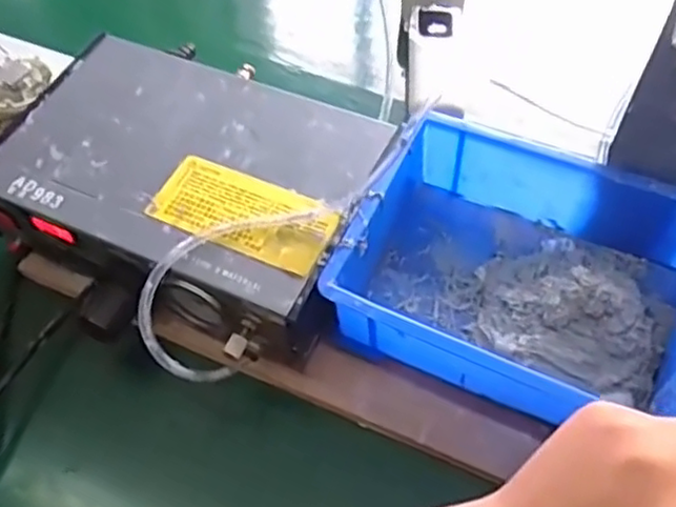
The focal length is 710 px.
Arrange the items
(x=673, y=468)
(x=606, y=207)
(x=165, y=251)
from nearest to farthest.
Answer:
(x=673, y=468) < (x=165, y=251) < (x=606, y=207)

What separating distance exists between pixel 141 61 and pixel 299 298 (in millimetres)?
203

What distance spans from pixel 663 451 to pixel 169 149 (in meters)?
0.307

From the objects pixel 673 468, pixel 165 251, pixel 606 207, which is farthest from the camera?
pixel 606 207

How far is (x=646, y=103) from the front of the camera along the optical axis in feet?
1.211

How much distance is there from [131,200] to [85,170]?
3.7 centimetres

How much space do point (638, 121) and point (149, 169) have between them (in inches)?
10.82

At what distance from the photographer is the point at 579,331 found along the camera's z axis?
390mm

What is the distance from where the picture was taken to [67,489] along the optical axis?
15.19 inches

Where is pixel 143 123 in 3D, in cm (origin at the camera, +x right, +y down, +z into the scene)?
(-12.0, -8.0, 43.4)

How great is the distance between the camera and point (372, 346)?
1.345 feet

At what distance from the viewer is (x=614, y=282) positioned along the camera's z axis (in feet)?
1.285

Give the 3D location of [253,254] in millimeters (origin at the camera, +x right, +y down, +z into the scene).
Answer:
(-46, 0, 384)

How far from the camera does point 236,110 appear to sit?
1.446 ft

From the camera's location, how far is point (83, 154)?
42.3 centimetres

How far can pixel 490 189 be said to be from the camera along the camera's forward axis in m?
0.453

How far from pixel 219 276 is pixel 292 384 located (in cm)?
7.8

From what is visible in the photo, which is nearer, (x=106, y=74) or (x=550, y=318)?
(x=550, y=318)

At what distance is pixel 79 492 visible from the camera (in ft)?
1.273

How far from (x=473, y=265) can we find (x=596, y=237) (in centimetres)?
8.0

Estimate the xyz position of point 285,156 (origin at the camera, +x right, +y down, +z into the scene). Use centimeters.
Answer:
(-3.1, -5.8, 42.3)

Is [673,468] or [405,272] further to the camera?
[405,272]
